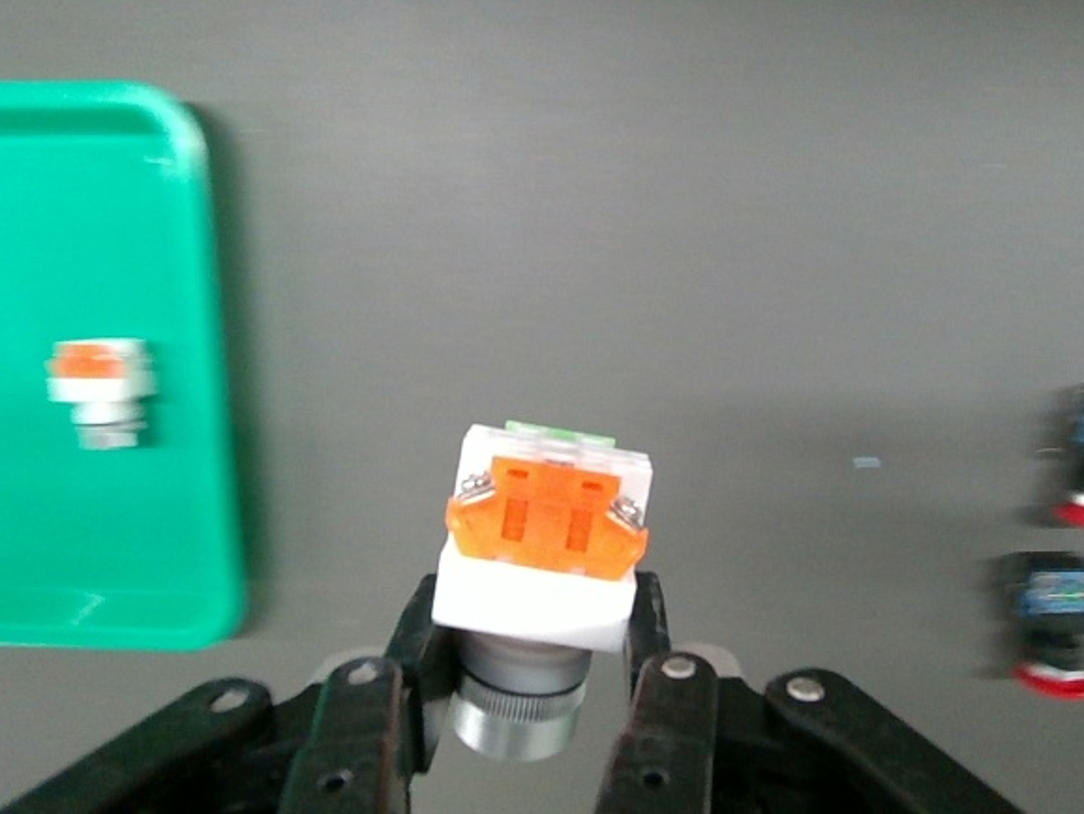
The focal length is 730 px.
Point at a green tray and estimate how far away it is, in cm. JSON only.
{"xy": [107, 546], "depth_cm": 46.2}
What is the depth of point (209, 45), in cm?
40.5
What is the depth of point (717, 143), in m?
0.396
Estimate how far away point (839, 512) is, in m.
0.426
